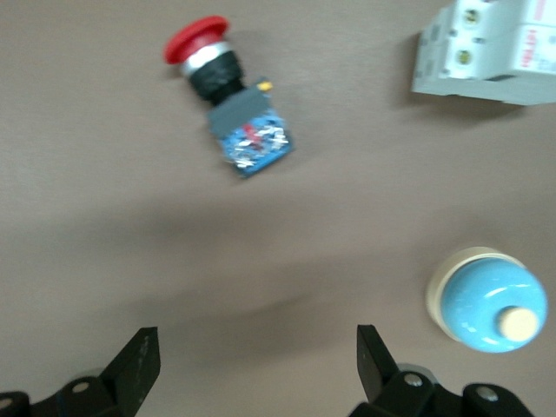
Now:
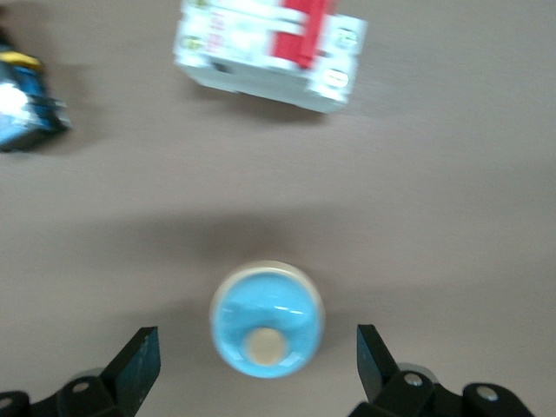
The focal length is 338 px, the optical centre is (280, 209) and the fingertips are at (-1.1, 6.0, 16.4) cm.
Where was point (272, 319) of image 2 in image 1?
[519, 298]
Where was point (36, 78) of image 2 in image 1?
[270, 102]
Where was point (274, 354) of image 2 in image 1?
[530, 328]
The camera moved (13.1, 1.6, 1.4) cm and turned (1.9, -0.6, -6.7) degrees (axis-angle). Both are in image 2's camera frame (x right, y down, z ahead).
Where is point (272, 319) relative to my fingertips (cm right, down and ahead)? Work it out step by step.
In image 1: (519, 298)
Lens distortion: small
With the camera's turn undone = (519, 298) rotated by (-1.9, 0.6, 6.7) degrees = (514, 339)
Shift in x = 514 − 272 = 242 px
Pixels from centre = 514 − 280 = 234 px
Depth = (focal length × move right − pixels from centre × move ahead) ÷ shift = (338 × 13.1 − 234 × 1.4) ÷ 242 = (4427.8 − 327.6) ÷ 242 = 4100.2 ÷ 242 = 16.9 cm
Right of the camera = (x − centre x) × depth ÷ focal length = (272 − 280) × 16.9 ÷ 338 = -0.4 cm
Down from the camera = (y − centre y) × depth ÷ focal length = (319 − 209) × 16.9 ÷ 338 = 5.5 cm
Offset = (right, down, depth) − fingertips = (-0.4, 5.5, 16.9) − (-1.1, 6.0, 16.4) = (0.7, -0.5, 0.5) cm
Between the fingers? maybe
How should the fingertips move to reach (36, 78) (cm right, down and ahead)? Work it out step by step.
In image 1: (270, 102)
Lens distortion: small
With the camera's turn undone = (270, 102) rotated by (-1.9, 0.6, 6.7) degrees = (285, 114)
Shift in x = 285 − 36 = 249 px
Pixels from centre = 285 − 280 = 5 px
Depth = (focal length × move right − pixels from centre × move ahead) ÷ shift = (338 × 13.1 − 5 × 1.4) ÷ 249 = (4427.8 − 7) ÷ 249 = 4420.8 ÷ 249 = 17.8 cm
Right of the camera ≈ -13.0 cm
Down from the camera ≈ -7.0 cm
Offset = (right, down, depth) − fingertips = (-13.0, -7.0, 17.8) − (-1.1, 6.0, 16.4) = (-11.9, -13.0, 1.4) cm
Between the fingers? no
